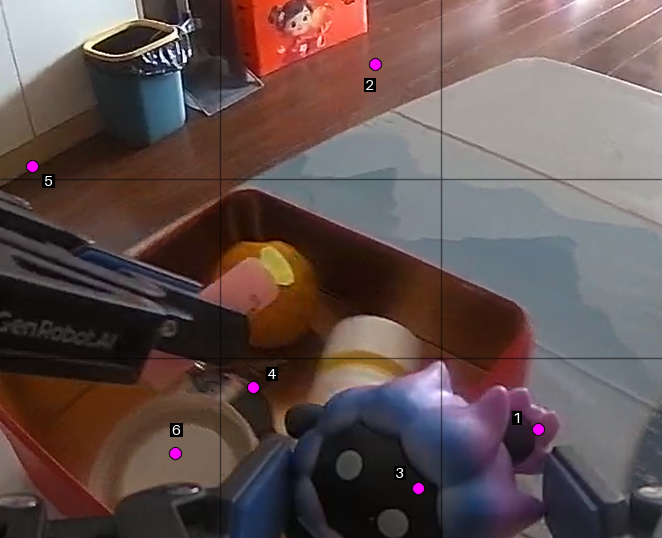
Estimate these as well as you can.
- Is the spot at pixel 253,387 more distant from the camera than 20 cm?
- Yes
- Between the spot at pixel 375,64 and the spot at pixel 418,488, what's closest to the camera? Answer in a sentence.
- Between the spot at pixel 375,64 and the spot at pixel 418,488, the one closer to the camera is the spot at pixel 418,488.
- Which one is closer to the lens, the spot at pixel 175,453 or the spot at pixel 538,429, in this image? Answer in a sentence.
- Of the spot at pixel 175,453 and the spot at pixel 538,429, the lower depth value goes to the spot at pixel 538,429.
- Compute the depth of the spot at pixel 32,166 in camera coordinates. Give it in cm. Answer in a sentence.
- From the look of it, the spot at pixel 32,166 is 199.5 cm from the camera.
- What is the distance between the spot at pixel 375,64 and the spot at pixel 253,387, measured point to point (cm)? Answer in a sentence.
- The vector from the spot at pixel 375,64 to the spot at pixel 253,387 has a length of 216.4 cm.
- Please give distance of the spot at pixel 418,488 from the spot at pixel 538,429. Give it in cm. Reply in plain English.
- Straight-line distance, the spot at pixel 418,488 to the spot at pixel 538,429: 3.0 cm.
